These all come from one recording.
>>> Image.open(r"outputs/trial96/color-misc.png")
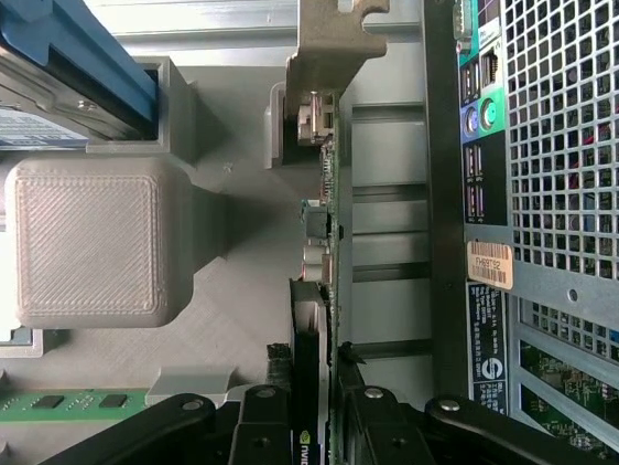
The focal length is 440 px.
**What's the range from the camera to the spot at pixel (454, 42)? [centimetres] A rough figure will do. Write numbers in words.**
Twenty centimetres

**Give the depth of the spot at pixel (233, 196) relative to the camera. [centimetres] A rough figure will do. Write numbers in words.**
Twenty-one centimetres

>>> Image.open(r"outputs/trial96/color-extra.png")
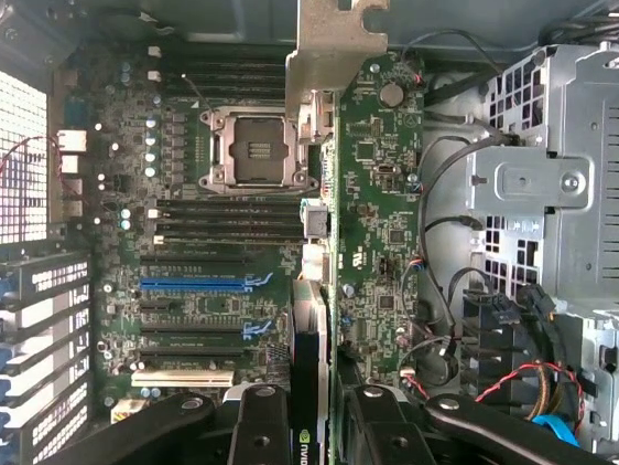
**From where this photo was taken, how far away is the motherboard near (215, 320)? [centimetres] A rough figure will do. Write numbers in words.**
Thirty-eight centimetres

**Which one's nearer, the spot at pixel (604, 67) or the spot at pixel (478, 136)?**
The spot at pixel (604, 67)

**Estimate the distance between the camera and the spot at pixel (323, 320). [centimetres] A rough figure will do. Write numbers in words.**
Thirteen centimetres

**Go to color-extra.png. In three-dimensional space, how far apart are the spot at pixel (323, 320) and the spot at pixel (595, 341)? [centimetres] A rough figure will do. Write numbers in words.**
Twenty-seven centimetres

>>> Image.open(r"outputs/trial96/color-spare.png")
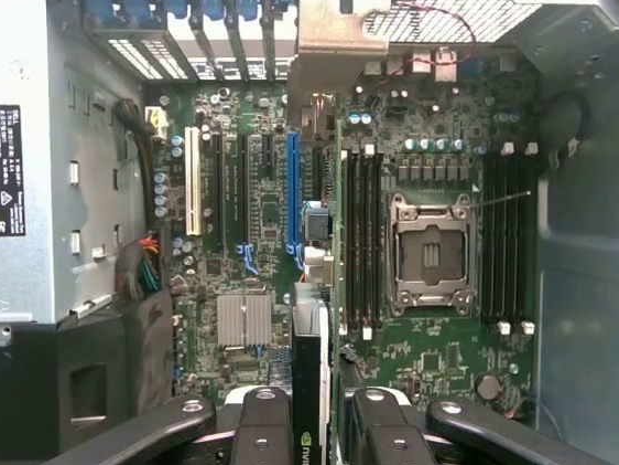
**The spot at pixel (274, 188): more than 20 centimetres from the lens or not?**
Yes

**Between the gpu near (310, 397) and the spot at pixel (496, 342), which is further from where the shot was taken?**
The spot at pixel (496, 342)

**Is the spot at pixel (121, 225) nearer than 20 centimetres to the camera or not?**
No

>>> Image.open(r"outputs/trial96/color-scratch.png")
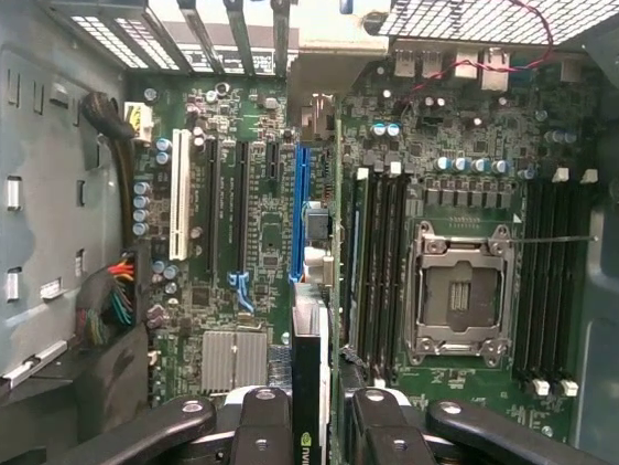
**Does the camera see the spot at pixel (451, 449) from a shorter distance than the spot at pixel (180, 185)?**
Yes

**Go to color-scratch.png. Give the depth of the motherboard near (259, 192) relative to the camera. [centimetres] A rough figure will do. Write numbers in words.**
Thirty centimetres

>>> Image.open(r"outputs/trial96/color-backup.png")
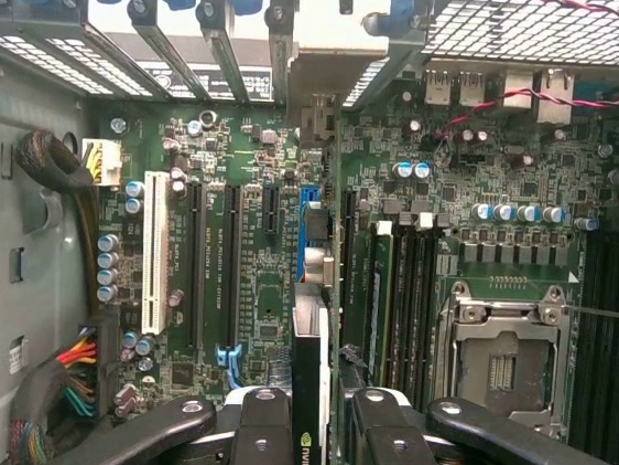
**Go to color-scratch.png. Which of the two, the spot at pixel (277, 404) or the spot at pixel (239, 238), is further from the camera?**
The spot at pixel (239, 238)

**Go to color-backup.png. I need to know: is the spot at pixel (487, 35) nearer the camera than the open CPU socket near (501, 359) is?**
Yes

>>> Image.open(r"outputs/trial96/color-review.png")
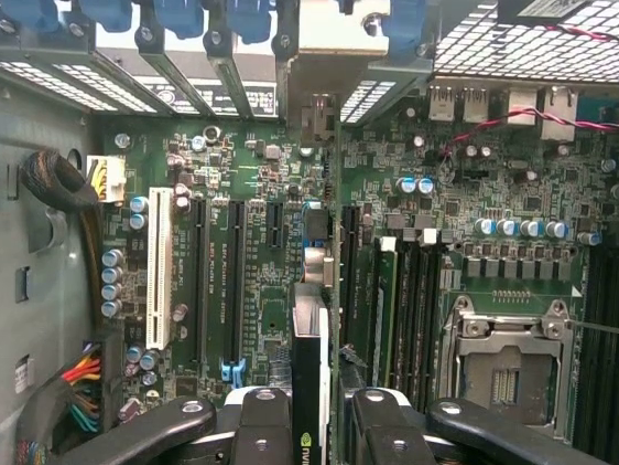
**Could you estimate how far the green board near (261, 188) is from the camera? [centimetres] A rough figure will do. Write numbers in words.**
Twenty-four centimetres

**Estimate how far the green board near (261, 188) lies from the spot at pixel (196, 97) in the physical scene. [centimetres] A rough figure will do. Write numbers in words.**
Seven centimetres

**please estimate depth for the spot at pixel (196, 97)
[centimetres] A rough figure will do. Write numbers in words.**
Nineteen centimetres

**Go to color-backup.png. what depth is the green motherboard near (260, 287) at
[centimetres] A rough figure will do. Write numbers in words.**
Twenty-four centimetres

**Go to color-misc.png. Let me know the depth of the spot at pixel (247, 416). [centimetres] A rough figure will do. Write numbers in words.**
Nine centimetres

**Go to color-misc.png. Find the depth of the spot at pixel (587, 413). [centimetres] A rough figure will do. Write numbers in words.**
Fifteen centimetres

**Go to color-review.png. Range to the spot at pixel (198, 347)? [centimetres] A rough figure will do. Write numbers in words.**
Twenty-four centimetres

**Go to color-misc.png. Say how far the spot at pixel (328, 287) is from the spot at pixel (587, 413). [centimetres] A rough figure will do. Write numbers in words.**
Ten centimetres

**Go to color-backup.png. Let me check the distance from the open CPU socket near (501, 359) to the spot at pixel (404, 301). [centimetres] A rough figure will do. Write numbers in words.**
Seven centimetres

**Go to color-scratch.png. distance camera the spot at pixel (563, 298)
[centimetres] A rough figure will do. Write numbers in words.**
Thirty-one centimetres

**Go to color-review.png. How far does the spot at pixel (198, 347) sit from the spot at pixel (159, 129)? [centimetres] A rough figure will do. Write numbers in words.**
Twelve centimetres

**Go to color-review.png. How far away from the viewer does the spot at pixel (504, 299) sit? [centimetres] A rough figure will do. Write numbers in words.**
Twenty-five centimetres

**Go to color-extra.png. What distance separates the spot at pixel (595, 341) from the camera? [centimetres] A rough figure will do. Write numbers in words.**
Thirty-two centimetres

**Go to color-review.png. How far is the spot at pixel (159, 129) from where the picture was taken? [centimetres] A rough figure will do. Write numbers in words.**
Twenty-three centimetres

